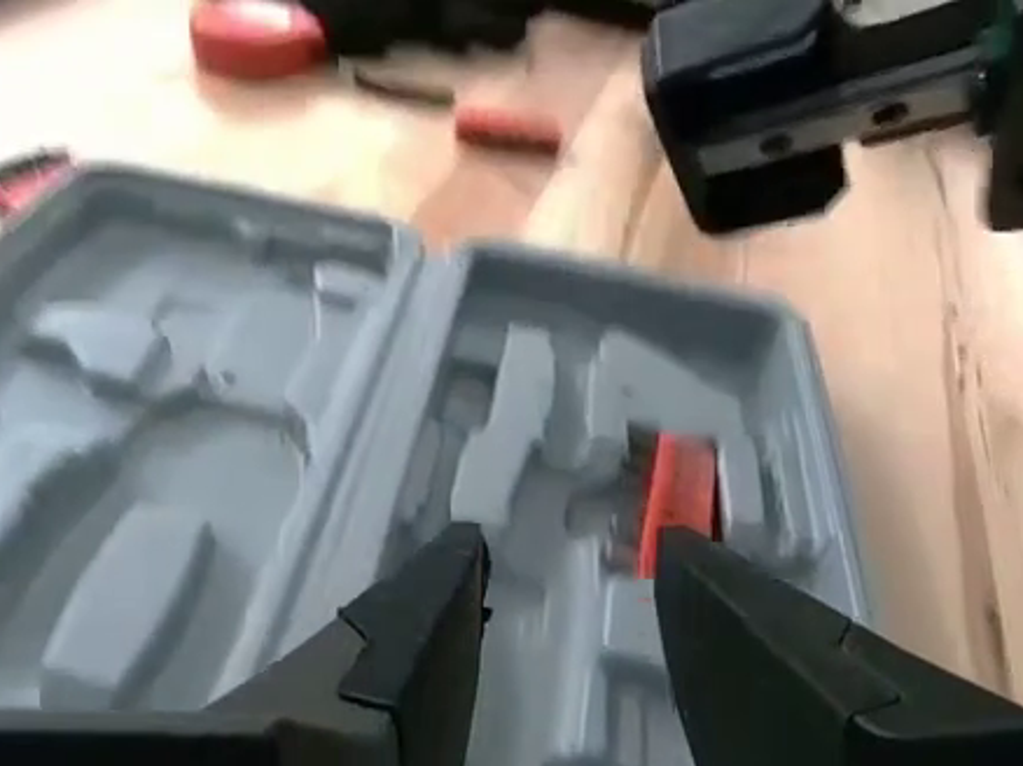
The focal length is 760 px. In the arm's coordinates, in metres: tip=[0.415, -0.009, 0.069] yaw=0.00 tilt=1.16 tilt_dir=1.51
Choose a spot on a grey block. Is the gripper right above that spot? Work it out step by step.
Grey block: pixel (122, 617)
Where the gripper would land: (492, 763)
Offset right in the image ≈ -0.086 m
Offset up in the image ≈ 0.027 m
Image right, in the arm's axes = (cos(yaw), sin(yaw)) = (cos(0.00), sin(0.00)) = (1.000, 0.000)
Image up, in the arm's axes = (-sin(yaw), cos(yaw)) = (0.000, 1.000)
Move = offset right × image right + offset up × image up = -0.086 × (1.000, 0.000) + 0.027 × (0.000, 1.000) = (-0.086, 0.027) m
Target = tip + move = (0.415, -0.009) + (-0.086, 0.027) = (0.329, 0.018) m
Distance to move = √((-0.086)² + 0.027²) = 0.090 m
Lined up (within 0.02 m)? 0.090 ≥ 0.02, so no
